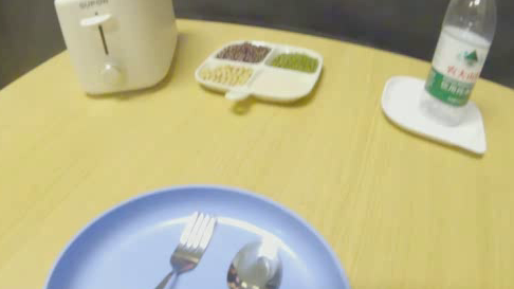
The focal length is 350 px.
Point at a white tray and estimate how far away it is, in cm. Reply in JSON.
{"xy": [283, 86], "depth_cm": 42.1}
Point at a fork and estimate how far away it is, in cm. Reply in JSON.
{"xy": [194, 239], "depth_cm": 25.8}
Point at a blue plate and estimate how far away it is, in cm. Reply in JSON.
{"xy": [109, 268], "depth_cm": 23.9}
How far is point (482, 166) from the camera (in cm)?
32.6
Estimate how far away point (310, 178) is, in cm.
31.9
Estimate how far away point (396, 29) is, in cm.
55.0
